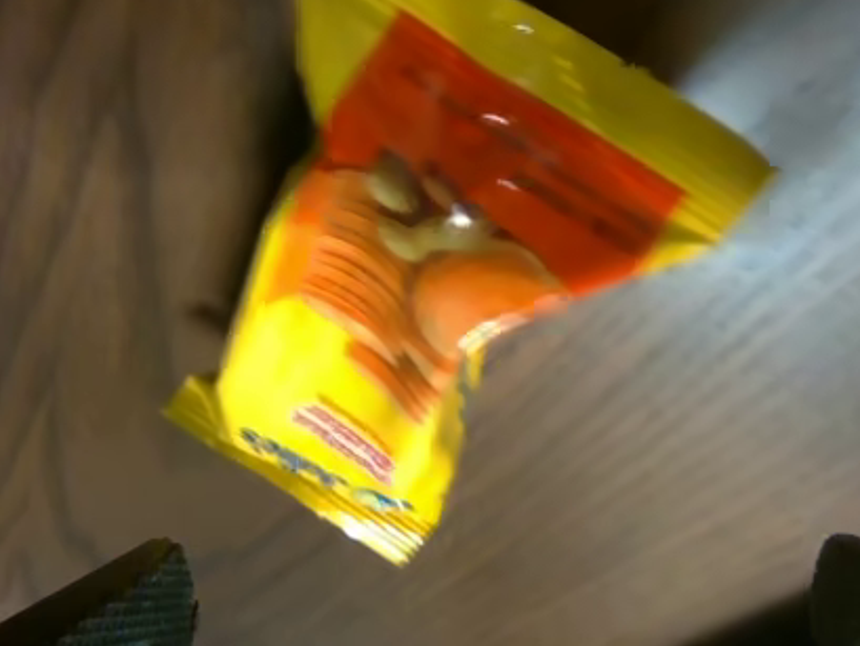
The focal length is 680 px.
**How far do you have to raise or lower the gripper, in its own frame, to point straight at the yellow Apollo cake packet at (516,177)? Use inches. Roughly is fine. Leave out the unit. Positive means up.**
2

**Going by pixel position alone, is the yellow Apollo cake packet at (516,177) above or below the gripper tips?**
above

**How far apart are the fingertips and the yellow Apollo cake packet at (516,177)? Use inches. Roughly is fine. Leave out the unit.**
2

